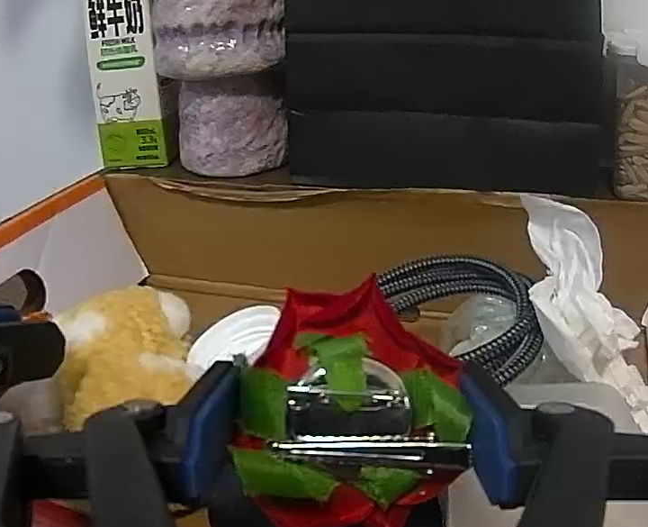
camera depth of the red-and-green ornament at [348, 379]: 135mm
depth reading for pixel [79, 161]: 810mm
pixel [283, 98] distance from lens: 600mm
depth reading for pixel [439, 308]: 288mm
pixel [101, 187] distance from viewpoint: 380mm
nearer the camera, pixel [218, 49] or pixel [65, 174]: pixel [218, 49]
